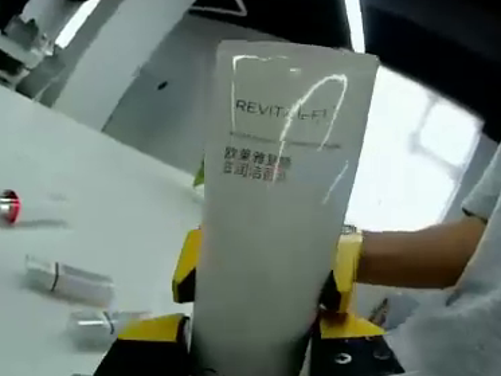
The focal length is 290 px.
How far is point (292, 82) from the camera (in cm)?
8.5
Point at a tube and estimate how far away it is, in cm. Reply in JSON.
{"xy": [290, 104], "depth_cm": 8.4}
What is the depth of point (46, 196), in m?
0.41
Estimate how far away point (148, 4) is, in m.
2.45
